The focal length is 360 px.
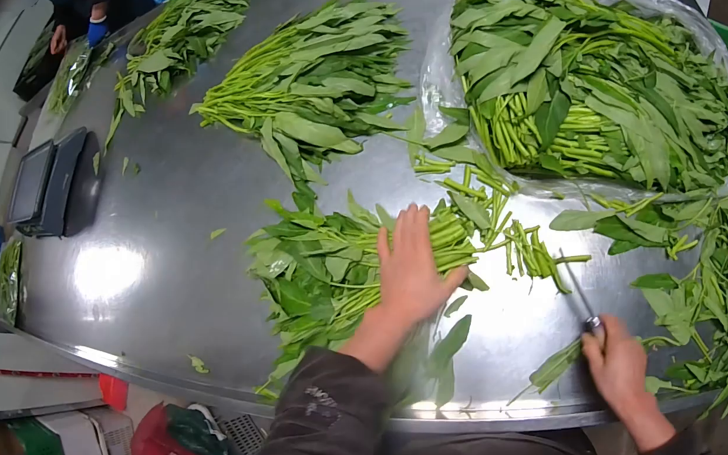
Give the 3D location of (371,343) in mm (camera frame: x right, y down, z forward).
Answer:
(6, 129, 389)

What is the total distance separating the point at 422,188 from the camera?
0.554m

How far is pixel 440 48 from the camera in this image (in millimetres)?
568

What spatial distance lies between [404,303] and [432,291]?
0.120 feet

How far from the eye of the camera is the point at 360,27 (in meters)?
0.617

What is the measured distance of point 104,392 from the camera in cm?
132.7

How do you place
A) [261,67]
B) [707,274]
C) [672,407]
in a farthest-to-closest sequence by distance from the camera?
[261,67]
[707,274]
[672,407]

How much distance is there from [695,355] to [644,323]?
0.430 ft

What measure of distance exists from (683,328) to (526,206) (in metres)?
0.339

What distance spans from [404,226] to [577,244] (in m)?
0.261

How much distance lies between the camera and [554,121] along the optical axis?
0.456m

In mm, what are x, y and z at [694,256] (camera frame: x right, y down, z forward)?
(558, 37, 426)

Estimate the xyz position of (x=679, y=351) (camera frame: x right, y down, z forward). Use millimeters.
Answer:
(501, 193, 391)

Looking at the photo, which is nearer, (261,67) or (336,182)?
(336,182)

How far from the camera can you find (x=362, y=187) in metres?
0.578

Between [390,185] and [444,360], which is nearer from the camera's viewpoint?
[444,360]

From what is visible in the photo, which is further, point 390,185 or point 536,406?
point 390,185

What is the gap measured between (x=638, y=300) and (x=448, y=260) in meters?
0.316

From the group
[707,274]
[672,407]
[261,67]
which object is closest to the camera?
[672,407]

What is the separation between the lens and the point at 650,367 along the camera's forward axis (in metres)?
0.406

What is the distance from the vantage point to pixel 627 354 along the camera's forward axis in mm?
339

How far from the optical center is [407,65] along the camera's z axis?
62.5 cm

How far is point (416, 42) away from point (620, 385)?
66.8 cm
